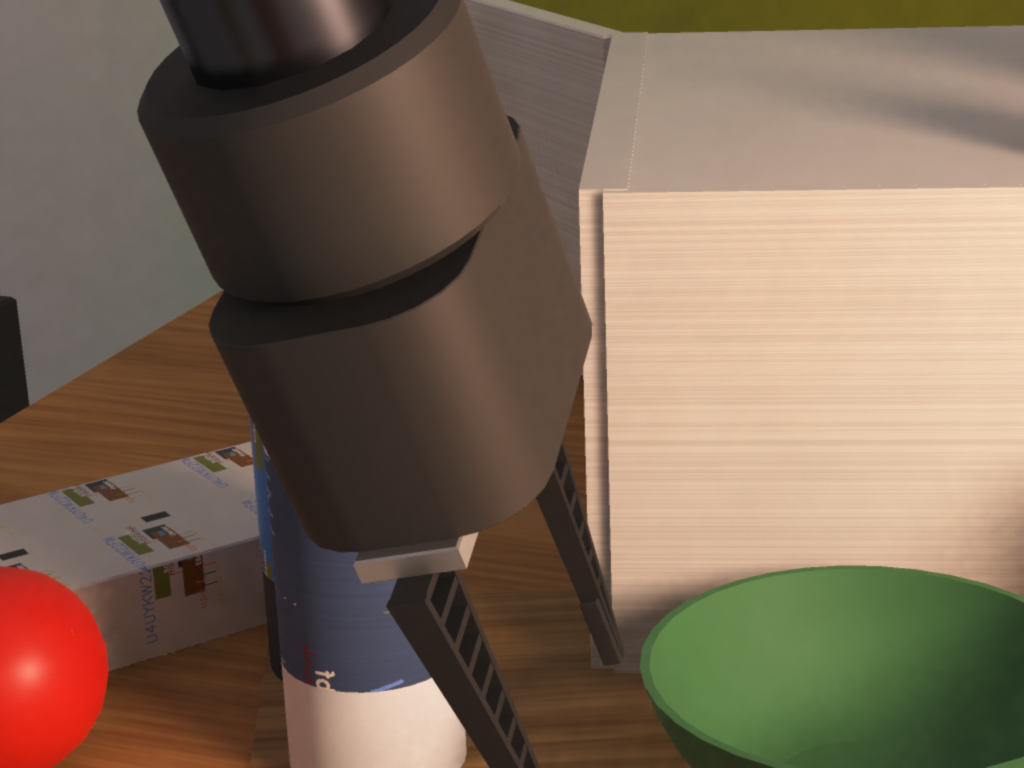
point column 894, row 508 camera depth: 71.7 centimeters
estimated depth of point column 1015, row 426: 70.3 centimeters
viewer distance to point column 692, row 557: 73.0 centimeters
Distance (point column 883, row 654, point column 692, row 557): 7.5 centimeters
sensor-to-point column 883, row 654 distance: 70.6 centimeters
